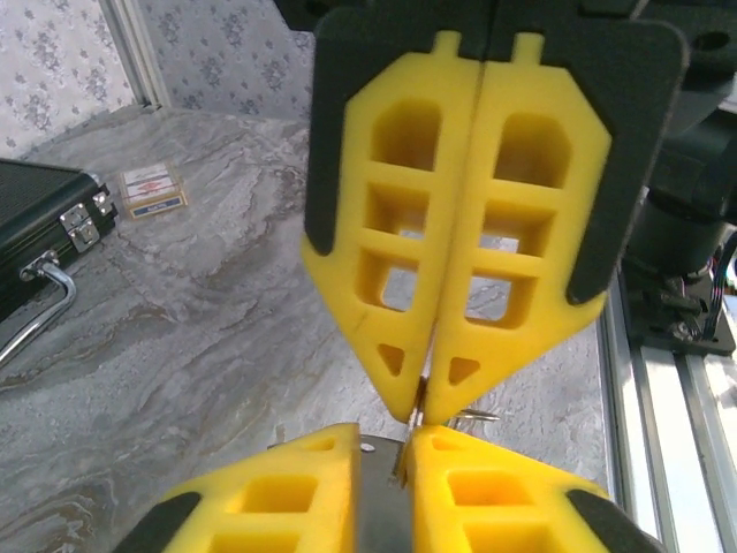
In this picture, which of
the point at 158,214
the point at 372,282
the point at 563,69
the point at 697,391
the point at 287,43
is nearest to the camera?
the point at 563,69

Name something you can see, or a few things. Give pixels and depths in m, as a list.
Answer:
- black case [35, 220]: 0.376 m

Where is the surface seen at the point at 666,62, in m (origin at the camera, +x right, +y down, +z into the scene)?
(0.039, -0.029, 0.060)

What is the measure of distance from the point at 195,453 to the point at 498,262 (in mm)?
270

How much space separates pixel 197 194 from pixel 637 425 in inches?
18.63

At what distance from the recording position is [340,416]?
0.297 m

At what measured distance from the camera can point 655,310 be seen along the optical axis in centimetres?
34.6

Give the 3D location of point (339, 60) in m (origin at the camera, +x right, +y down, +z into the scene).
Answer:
(-0.005, -0.033, 0.069)

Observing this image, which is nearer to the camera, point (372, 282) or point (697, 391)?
point (372, 282)

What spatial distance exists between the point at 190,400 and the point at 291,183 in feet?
0.954

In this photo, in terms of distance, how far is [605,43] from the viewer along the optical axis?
0.200ft

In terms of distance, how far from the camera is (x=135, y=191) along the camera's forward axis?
1.592ft

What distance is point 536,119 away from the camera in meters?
0.066

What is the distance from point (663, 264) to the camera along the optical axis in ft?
1.187

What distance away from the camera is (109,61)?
2.393 ft

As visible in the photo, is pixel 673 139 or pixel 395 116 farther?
pixel 673 139

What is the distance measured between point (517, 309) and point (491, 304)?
0.968 feet

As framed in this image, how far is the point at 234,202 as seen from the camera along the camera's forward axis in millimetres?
498
